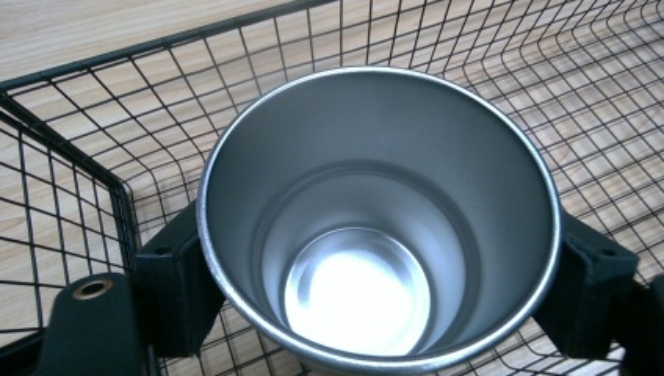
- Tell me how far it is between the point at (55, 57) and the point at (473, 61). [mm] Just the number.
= 256
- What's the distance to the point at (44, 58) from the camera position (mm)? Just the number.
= 209
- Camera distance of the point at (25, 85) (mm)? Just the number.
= 108
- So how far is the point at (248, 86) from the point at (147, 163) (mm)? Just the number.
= 70
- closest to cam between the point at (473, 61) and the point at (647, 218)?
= point at (647, 218)
